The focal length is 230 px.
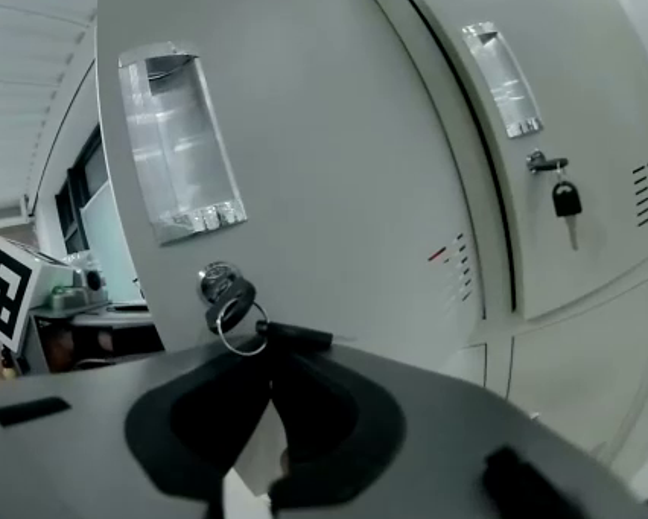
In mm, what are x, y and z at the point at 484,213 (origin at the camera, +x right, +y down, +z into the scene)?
(147, -36, 194)

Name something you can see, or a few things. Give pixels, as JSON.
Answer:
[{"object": "key ring", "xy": [242, 352]}]

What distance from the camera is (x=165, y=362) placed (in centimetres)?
6.8

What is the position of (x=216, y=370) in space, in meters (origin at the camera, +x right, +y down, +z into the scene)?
(-0.034, 0.038, 0.069)

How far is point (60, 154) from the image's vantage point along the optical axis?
1337mm

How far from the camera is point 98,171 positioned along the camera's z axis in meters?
1.588

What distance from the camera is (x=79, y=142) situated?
4.534ft

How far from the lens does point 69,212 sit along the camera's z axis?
195.9 centimetres

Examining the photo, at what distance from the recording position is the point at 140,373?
57mm

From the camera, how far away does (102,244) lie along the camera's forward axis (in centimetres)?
171.1

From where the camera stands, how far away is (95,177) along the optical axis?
1642 mm
